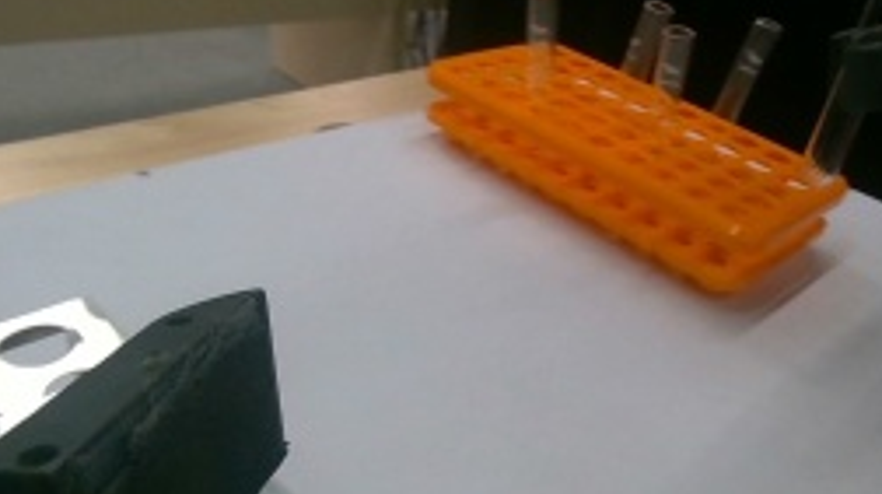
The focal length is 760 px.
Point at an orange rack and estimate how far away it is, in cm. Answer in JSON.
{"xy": [715, 201], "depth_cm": 38.9}
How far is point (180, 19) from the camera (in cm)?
151.0
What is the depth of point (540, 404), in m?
0.313
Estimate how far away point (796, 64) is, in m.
1.114
